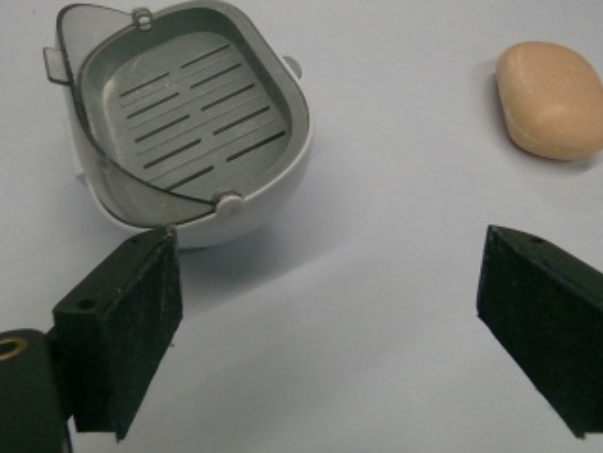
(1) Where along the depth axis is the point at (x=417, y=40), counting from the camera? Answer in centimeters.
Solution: 28.6 cm
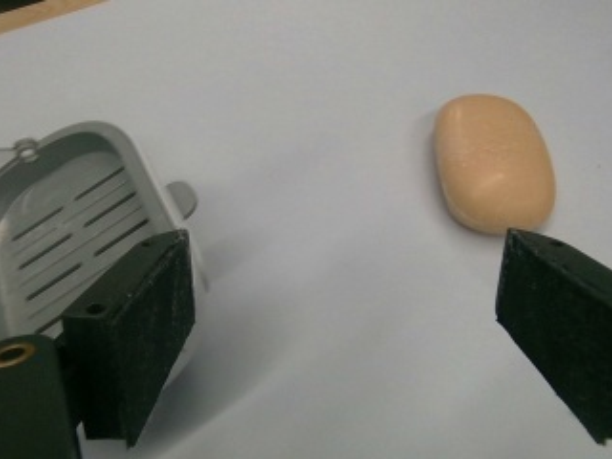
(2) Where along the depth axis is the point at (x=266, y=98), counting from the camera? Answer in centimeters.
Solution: 26.7 cm
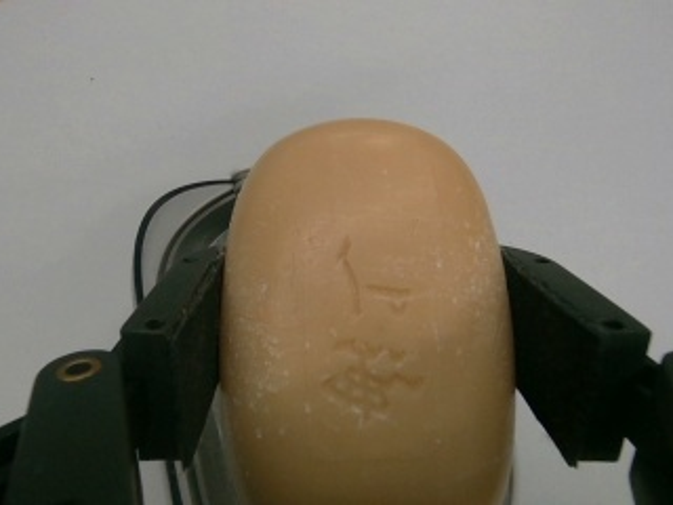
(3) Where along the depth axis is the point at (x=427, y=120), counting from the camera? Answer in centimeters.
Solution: 22.2 cm
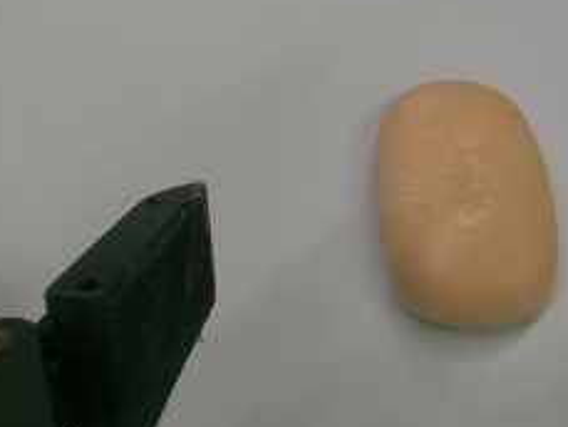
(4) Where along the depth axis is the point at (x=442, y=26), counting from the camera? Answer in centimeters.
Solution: 23.0 cm
